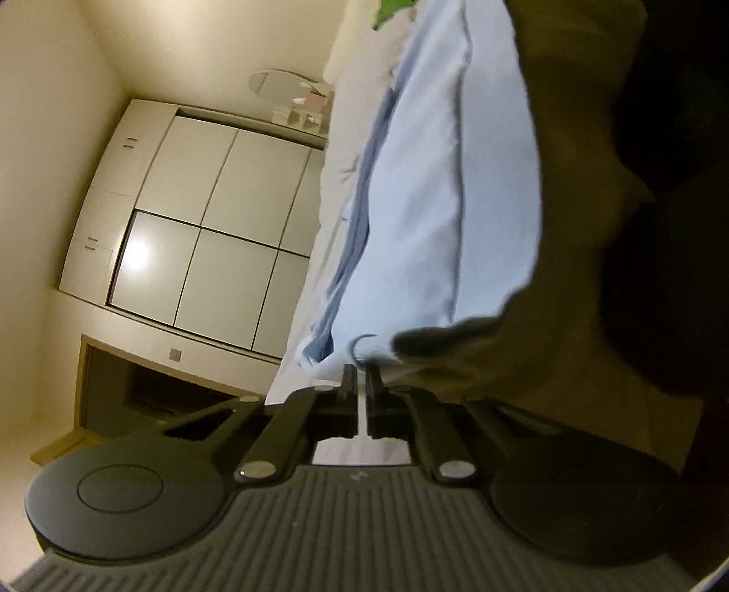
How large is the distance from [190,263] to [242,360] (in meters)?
0.754

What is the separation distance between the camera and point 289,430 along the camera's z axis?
0.078 m

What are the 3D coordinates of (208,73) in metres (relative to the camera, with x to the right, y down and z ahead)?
(-1.030, -1.491, 1.691)

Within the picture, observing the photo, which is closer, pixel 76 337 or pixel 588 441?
pixel 588 441

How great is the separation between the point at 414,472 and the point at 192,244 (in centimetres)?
240.2

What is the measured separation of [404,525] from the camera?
48 mm

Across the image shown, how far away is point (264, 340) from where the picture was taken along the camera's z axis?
2.238 metres

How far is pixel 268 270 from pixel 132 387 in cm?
173.1

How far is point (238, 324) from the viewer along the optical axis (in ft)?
7.203

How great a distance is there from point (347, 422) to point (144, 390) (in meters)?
3.182

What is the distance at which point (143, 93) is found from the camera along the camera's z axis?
74.32 inches

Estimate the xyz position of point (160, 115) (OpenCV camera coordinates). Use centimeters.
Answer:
(-157.5, -141.9, 198.6)

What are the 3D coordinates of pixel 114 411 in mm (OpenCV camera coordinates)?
(-2197, 972, 2270)

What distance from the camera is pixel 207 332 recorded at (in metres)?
2.134

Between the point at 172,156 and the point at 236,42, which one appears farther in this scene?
the point at 172,156

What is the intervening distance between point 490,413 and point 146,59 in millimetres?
2696

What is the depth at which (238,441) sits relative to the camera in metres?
0.075

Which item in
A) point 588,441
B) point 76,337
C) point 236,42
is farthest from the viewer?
point 76,337

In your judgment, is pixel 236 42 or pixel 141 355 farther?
pixel 141 355

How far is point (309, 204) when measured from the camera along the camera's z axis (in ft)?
7.604

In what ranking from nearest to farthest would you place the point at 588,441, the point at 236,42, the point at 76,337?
the point at 588,441 < the point at 236,42 < the point at 76,337

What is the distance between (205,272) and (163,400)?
1.352 meters

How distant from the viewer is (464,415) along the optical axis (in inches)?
3.49
